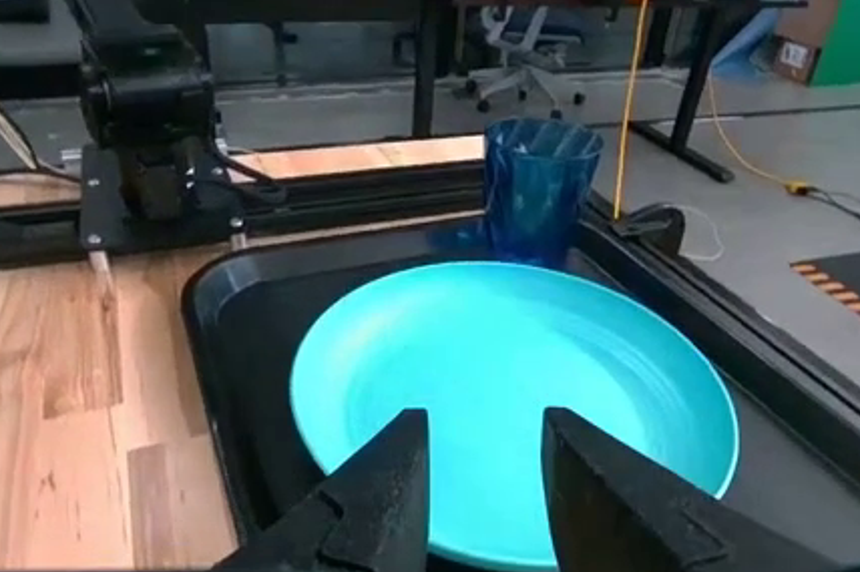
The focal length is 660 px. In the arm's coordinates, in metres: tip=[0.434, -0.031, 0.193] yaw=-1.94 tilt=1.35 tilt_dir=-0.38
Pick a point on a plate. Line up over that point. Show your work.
Plate: at (511, 412)
Where the gripper would land: below the picture
Offset right in the picture ≈ 0.049 m
Offset up in the picture ≈ 0.226 m
Picture right, in the arm's axes = (cos(yaw), sin(yaw)) = (cos(-1.94), sin(-1.94)) = (-0.361, -0.933)
Picture up, in the arm's axes = (-sin(yaw), cos(yaw)) = (0.933, -0.361)
Move = offset right × picture right + offset up × picture up = 0.049 × (-0.361, -0.933) + 0.226 × (0.933, -0.361) = (0.193, -0.127) m
Goal = tip + move = (0.434, -0.031) + (0.193, -0.127) = (0.627, -0.158) m
Distance to move = √(0.193² + (-0.127)²) = 0.231 m
Lined up already (within 0.02 m)? 0.231 ≥ 0.02, so no
